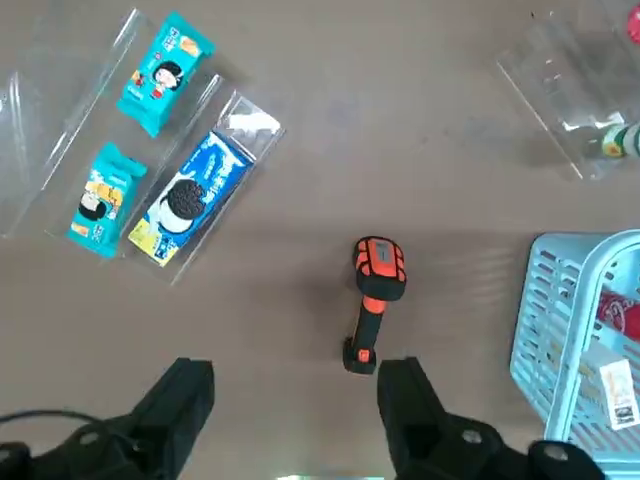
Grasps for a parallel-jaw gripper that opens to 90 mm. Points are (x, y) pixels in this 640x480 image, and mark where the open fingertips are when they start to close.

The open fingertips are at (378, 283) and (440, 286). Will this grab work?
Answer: No

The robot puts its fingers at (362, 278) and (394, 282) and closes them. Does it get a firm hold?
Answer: No

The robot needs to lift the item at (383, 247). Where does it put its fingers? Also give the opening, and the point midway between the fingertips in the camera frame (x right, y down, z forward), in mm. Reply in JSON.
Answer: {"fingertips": [[350, 270], [410, 279]], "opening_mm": 86, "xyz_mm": [80, 43, 541]}

